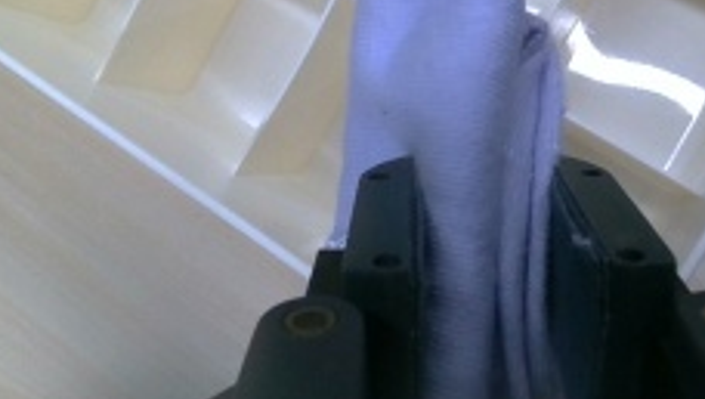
Operator: Give the depth of the spot at (190,17) relative to the camera. [cm] Digits only.
Robot: 24.0
Operator: Give me the depth of the folded pale lilac cloth located at (456,112). [cm] Digits only.
Robot: 9.4
Operator: Depth of the spot at (255,255) from the viewer? [cm] Digits only.
Robot: 25.7
Operator: Guess how far the spot at (338,162) is from the lens. [cm] Digits only.
Robot: 24.4
Operator: For the spot at (644,270) and the spot at (542,134), which is farther from the camera?
Robot: spot at (542,134)
Operator: What's the spatial distance between the folded pale lilac cloth located at (456,112) and the spot at (202,248)? [cm] Digits only.
Robot: 18.7
